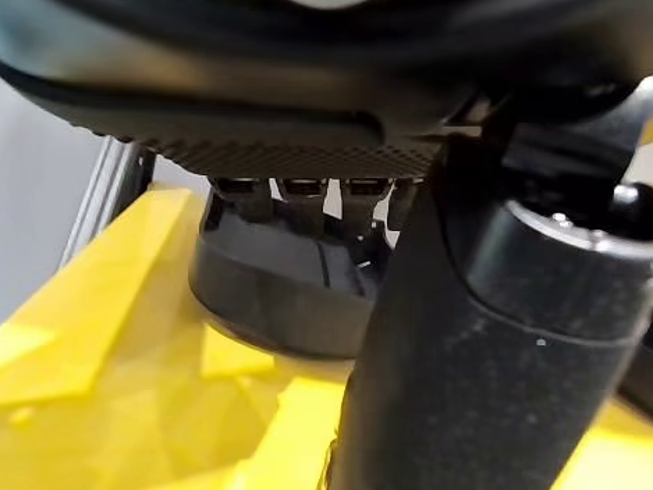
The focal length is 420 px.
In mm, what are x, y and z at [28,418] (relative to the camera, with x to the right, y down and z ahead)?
(-89, 52, 129)

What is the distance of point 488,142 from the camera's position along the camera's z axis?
0.206 feet

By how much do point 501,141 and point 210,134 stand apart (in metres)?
0.04

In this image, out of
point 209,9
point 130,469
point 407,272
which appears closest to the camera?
point 209,9

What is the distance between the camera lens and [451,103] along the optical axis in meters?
0.06

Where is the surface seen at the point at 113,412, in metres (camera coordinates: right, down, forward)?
(-0.069, 0.055, 0.139)

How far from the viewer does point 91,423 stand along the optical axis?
13.3cm

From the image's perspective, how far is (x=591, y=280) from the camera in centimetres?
5.7

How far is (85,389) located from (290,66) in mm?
139

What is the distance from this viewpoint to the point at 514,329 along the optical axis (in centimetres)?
6.2

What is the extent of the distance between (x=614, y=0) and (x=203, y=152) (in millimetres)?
68

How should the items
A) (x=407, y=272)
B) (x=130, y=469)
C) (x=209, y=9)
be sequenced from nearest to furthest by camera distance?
(x=209, y=9), (x=407, y=272), (x=130, y=469)

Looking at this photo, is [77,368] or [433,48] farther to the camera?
[77,368]

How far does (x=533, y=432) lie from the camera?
0.07 metres

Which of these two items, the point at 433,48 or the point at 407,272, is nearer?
the point at 433,48

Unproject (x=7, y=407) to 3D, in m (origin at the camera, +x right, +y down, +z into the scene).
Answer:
(-0.097, 0.049, 0.131)

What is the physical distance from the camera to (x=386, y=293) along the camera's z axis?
0.08 metres

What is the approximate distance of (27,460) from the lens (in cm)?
11.7

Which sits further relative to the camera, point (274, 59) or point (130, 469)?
point (130, 469)

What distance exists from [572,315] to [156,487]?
119 millimetres

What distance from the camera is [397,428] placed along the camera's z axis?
0.247 ft

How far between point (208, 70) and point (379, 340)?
0.05m
